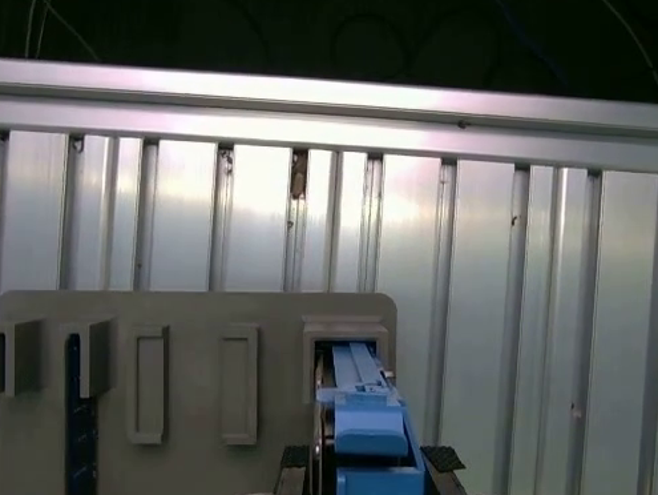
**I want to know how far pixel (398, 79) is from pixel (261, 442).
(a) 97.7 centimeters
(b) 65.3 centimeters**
a

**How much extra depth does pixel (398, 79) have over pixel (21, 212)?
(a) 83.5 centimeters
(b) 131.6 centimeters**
a

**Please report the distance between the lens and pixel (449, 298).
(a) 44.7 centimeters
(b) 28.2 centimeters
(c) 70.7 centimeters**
b

